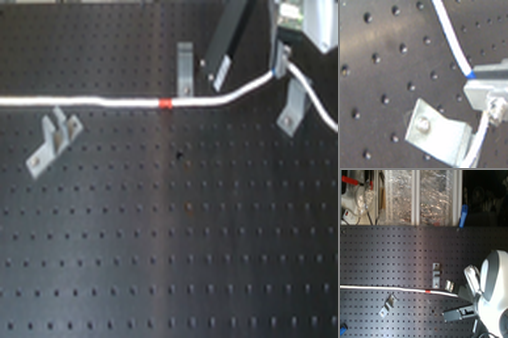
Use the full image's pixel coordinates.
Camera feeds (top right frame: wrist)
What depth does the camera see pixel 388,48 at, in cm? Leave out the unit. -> 14.3
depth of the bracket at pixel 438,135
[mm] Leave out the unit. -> 163
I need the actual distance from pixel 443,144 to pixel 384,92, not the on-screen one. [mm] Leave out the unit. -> 62
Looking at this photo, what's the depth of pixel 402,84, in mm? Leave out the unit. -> 149
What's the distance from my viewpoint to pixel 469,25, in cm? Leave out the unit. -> 19.3
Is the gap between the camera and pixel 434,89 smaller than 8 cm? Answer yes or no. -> no
